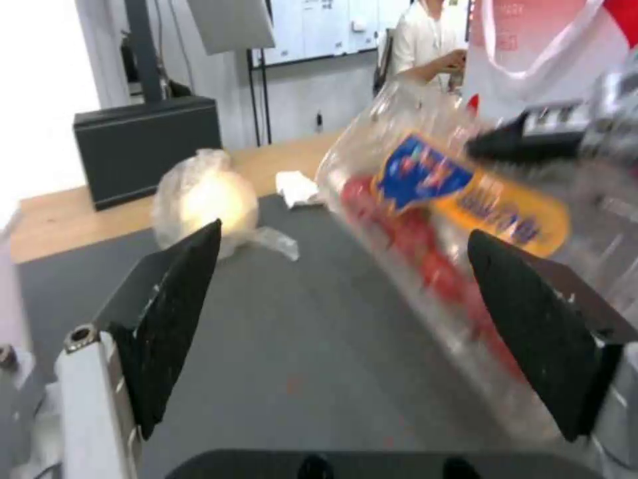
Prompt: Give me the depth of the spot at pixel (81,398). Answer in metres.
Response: Approximately 0.062 m.

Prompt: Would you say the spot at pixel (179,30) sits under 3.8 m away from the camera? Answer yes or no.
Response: yes

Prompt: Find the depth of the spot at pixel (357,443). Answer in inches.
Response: Around 6.7 in.

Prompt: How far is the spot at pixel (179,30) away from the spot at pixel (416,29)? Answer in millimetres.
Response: I'd say 1688 mm.

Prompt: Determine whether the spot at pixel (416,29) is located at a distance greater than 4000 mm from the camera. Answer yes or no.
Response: no

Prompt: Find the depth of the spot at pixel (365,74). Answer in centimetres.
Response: Roughly 319.5 cm from the viewpoint.

